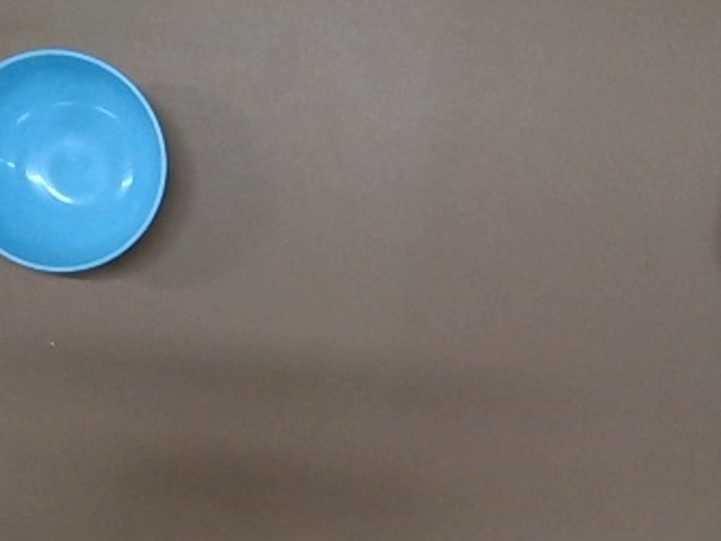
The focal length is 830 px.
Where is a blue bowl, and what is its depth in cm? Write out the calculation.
Location: (54, 142)
Endpoints: (56, 50), (56, 270)
Size in pixels = 270 - 50 = 220 px
True size ~ 13.5 cm
Depth = focal length * true size / size in pixels = 830 * 13.5 / 220 = 50.9 cm
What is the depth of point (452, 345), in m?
0.58
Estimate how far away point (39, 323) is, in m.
0.57
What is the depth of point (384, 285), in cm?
57.3
